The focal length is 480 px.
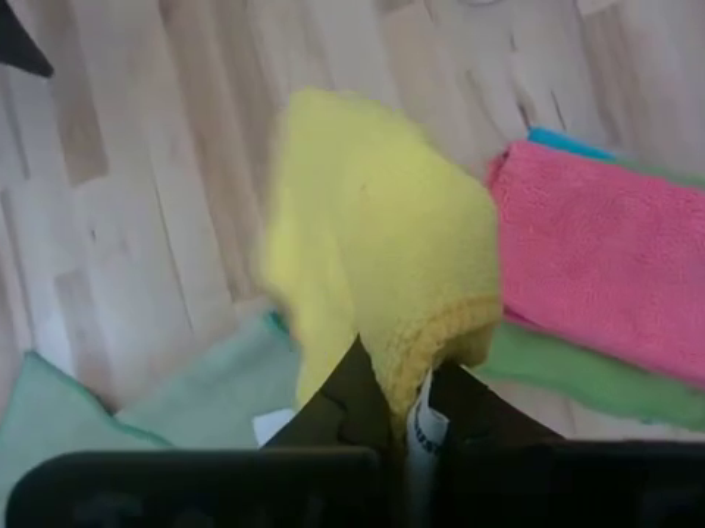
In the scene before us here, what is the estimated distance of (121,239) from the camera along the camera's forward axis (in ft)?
1.380

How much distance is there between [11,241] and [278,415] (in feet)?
1.060

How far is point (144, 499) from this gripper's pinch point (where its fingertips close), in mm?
78

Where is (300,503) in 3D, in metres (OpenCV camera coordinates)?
(-0.004, 0.018, 0.035)

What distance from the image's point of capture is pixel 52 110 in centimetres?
44.1

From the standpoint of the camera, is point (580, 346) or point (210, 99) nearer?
point (580, 346)

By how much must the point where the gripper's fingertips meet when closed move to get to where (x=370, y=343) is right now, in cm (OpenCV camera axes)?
(-0.4, -0.3, -1.5)

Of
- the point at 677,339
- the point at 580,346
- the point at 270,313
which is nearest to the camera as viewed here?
the point at 677,339

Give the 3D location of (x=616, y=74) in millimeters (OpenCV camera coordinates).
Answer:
(174, -126, 319)

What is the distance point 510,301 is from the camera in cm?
26.7

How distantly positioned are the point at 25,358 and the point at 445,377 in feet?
1.627

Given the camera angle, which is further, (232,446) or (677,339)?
(232,446)

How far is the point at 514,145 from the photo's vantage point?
0.905 ft

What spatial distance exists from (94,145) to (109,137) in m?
0.018

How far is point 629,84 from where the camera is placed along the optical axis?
1.039ft

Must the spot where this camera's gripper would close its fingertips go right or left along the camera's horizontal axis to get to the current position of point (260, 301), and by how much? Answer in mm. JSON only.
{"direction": "left", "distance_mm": 82}

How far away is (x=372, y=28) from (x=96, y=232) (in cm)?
29.8

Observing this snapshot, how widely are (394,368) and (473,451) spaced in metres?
0.028

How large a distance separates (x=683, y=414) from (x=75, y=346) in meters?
0.473

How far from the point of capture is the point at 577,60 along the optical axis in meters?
0.325

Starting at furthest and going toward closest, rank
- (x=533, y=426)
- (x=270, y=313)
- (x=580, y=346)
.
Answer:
(x=270, y=313) > (x=580, y=346) > (x=533, y=426)

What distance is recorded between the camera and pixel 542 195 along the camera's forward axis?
266mm

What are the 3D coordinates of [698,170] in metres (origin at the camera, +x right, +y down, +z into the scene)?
(0.219, -0.059, 0.306)

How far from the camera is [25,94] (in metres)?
0.449

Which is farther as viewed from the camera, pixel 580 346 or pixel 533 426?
pixel 580 346

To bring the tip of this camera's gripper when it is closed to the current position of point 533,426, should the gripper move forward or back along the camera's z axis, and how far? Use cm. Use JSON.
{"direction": "back", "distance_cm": 4.4}

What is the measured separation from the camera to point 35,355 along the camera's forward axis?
0.443 m
